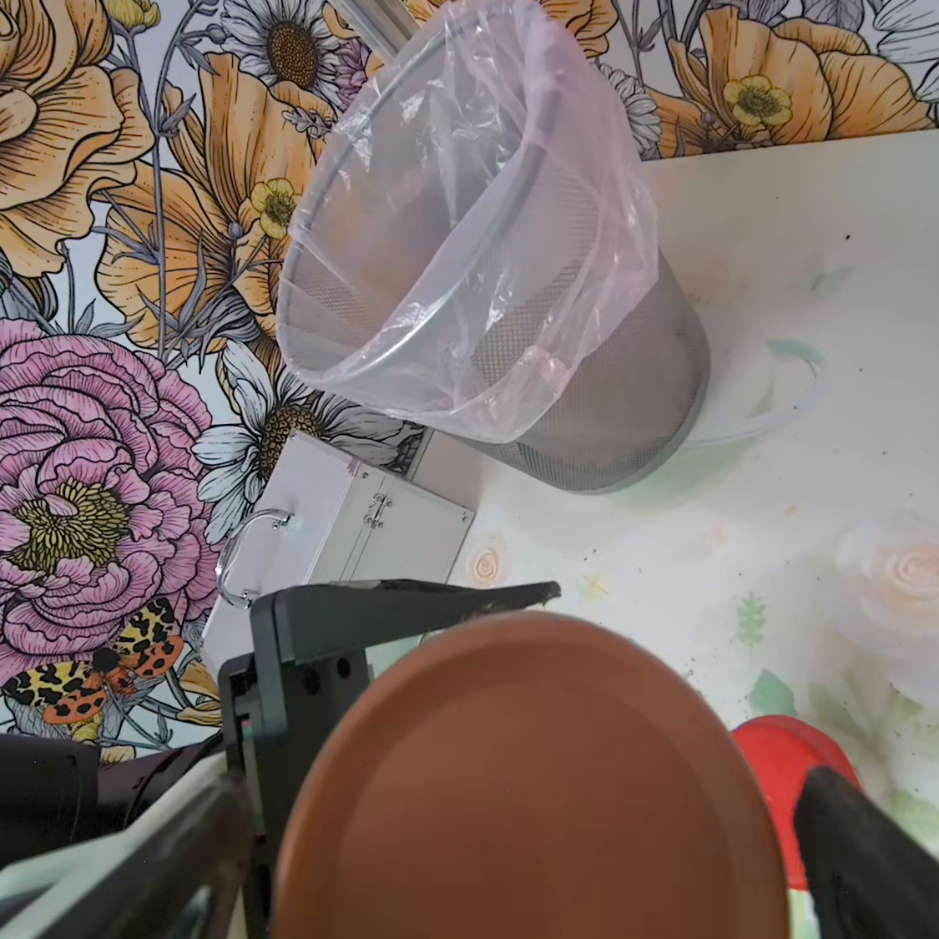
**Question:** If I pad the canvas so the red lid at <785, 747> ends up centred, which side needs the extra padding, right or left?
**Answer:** right

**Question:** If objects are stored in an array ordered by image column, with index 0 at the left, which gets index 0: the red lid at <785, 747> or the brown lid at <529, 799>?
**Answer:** the brown lid

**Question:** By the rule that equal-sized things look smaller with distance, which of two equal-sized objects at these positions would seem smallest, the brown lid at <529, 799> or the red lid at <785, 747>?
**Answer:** the red lid

